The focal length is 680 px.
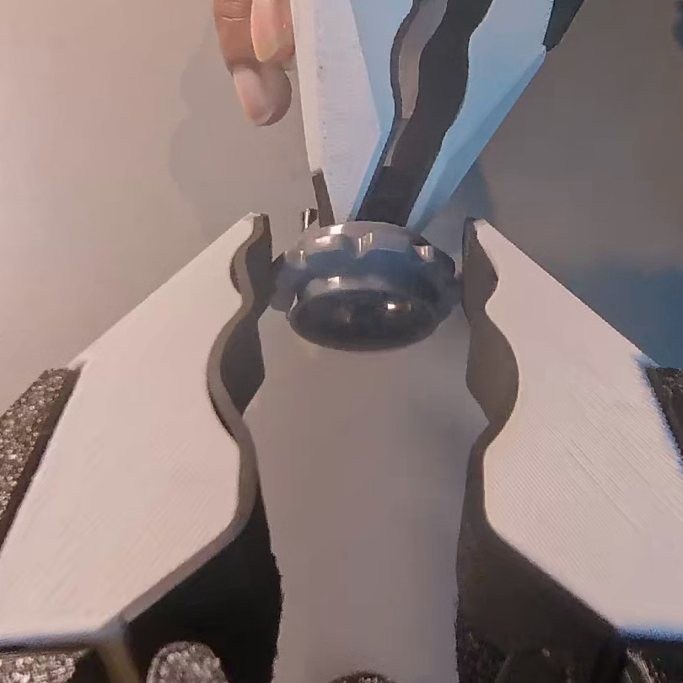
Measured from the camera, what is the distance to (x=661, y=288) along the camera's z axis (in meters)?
0.222

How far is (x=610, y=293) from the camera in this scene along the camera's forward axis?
0.218 meters

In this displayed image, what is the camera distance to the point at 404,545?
17.6 centimetres

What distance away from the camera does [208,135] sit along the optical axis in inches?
8.94

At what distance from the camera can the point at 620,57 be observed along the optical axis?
27.0cm

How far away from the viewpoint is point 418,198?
142mm
